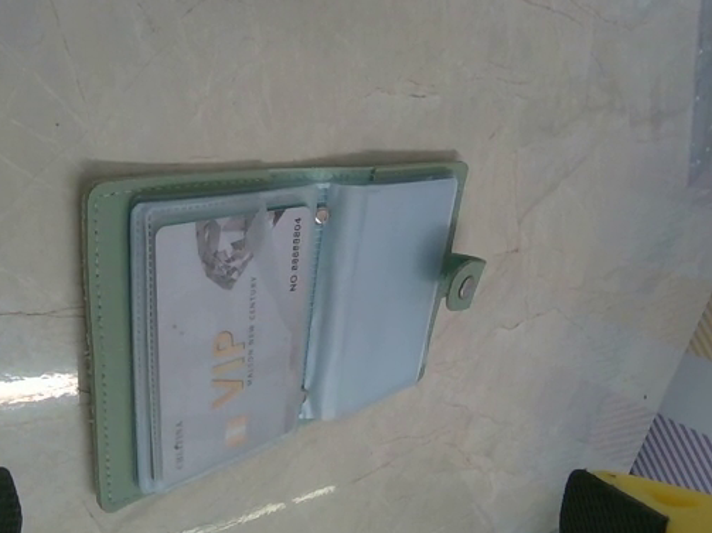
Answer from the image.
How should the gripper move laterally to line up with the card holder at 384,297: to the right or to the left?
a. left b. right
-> b.
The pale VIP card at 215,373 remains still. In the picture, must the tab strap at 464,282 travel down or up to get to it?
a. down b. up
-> a.
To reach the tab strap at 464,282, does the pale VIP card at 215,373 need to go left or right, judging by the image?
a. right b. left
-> a.
